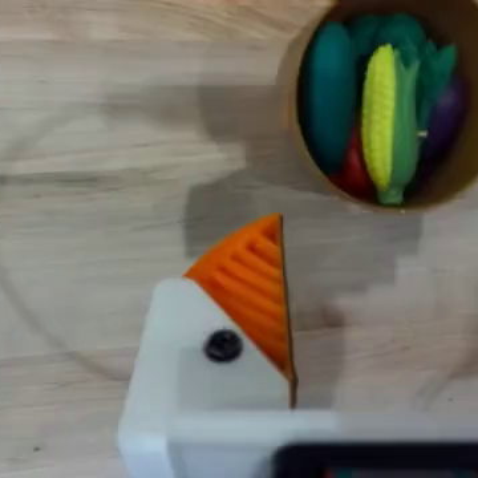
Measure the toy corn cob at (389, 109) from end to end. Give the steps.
Real size ≈ 9.8 cm
Opposite edges: (388, 205), (391, 45)
Size in pixels = √((391 − 388)² + (205 − 45)²) = 160 px
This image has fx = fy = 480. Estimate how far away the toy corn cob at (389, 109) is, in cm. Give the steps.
Depth = focal length × real size ÷ size in pixels = 480 × 9.8 ÷ 160 = 29.4 cm
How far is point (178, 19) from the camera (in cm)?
37.1
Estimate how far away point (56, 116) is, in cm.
36.2
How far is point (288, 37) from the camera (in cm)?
38.3
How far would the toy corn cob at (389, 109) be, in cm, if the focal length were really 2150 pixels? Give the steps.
Depth = focal length × real size ÷ size in pixels = 2150 × 9.8 ÷ 160 = 131.7 cm
